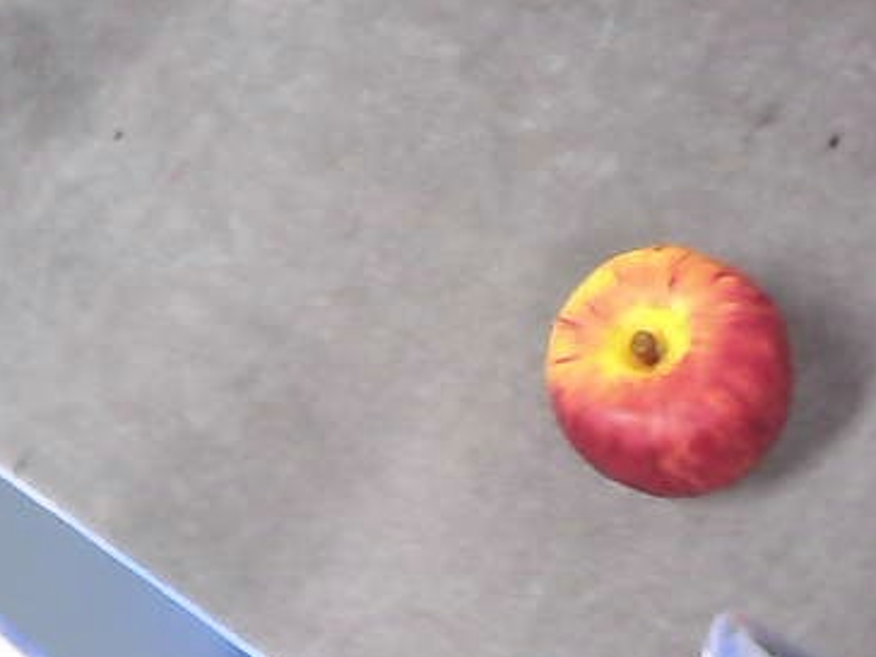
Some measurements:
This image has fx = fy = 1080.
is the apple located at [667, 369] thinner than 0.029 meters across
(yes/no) no
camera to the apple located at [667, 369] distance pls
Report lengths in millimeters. approximately 303 millimeters
